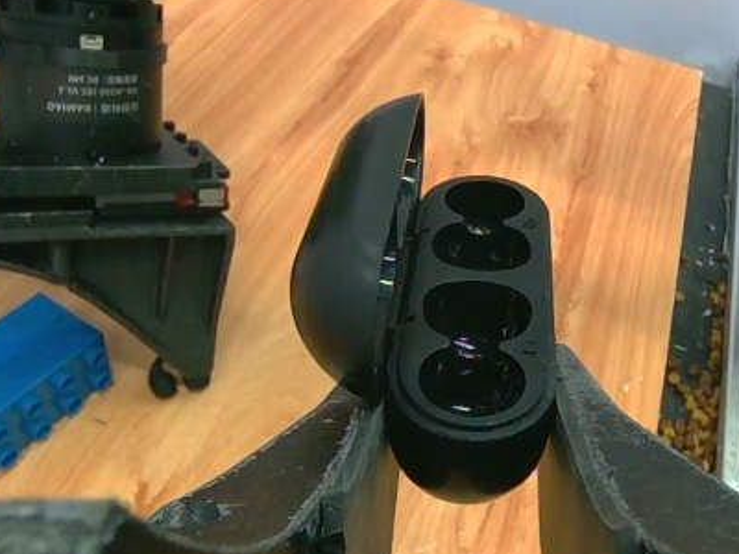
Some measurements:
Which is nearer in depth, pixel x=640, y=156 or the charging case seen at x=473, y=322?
Looks like the charging case seen at x=473, y=322.
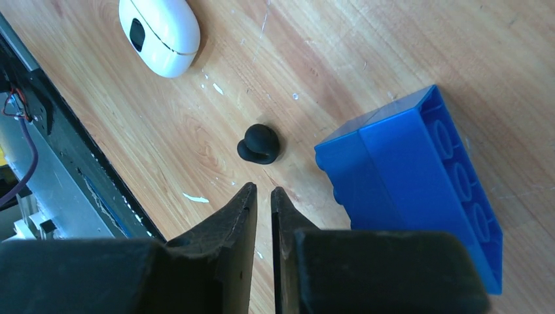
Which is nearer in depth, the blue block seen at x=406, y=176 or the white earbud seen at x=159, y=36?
Looks like the blue block.
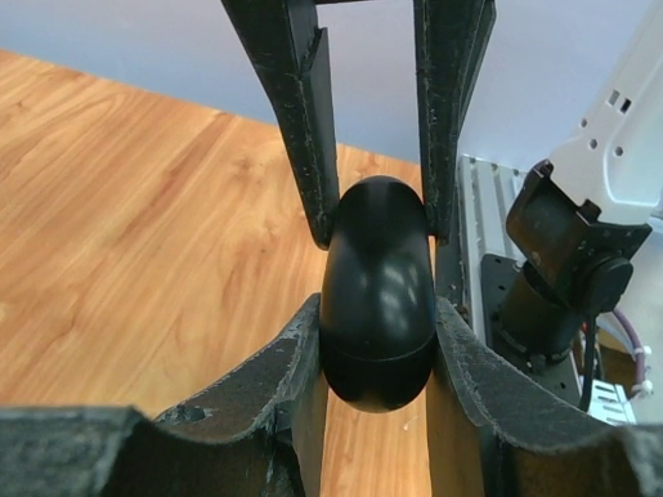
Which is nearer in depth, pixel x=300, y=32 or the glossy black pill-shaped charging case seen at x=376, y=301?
Looks like the glossy black pill-shaped charging case seen at x=376, y=301.
